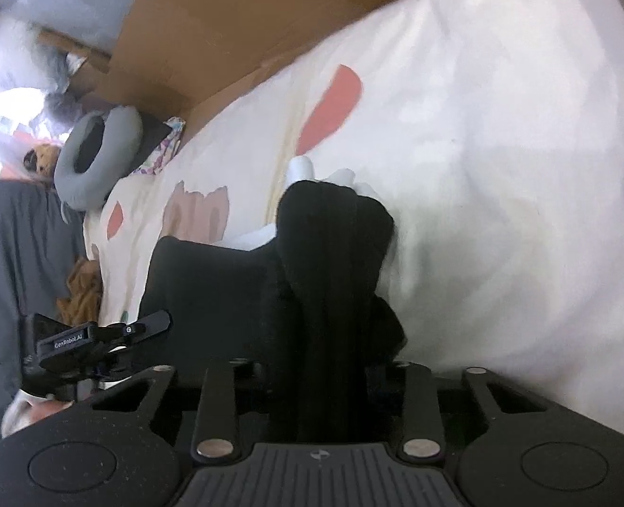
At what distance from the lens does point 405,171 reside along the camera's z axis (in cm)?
16.6

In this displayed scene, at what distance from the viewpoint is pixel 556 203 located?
10.1cm

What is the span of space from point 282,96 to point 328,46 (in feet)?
0.214

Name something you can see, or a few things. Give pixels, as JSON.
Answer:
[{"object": "black garment", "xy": [325, 274]}]

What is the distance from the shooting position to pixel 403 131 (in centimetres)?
17.4

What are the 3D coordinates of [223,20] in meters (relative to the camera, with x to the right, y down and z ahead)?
(-0.110, -0.285, 0.354)

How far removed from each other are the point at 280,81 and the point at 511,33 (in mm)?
252

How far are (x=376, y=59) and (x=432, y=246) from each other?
14.8 centimetres

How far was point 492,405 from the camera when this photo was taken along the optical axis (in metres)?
0.067

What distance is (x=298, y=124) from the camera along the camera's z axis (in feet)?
0.877

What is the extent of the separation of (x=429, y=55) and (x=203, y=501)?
0.701ft

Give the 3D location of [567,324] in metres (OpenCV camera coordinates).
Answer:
(0.080, 0.022, 0.088)

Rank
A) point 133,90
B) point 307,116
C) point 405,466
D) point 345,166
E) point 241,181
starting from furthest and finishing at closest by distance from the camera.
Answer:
1. point 133,90
2. point 241,181
3. point 307,116
4. point 345,166
5. point 405,466

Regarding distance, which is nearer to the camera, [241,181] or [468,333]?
[468,333]

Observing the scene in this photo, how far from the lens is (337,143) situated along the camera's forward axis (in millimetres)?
218

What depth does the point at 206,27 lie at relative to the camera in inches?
14.87

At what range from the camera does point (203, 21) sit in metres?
0.366

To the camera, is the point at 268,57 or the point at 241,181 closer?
the point at 241,181
